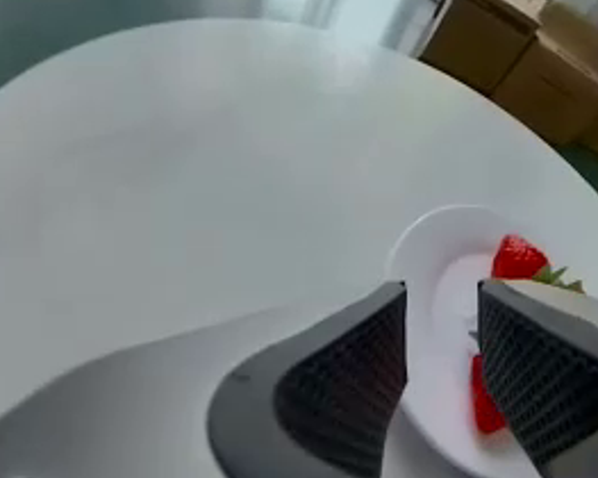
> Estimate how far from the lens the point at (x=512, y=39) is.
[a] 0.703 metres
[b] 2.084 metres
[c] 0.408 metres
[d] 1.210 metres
d
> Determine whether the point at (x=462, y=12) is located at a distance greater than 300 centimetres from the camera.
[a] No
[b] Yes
a
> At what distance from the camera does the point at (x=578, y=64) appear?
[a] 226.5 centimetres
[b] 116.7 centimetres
b
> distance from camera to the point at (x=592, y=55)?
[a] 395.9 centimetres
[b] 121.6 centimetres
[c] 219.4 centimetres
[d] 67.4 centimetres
b
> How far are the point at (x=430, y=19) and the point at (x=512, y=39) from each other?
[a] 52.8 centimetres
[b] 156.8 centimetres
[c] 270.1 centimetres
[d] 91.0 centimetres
d
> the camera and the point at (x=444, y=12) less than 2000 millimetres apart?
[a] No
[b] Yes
b
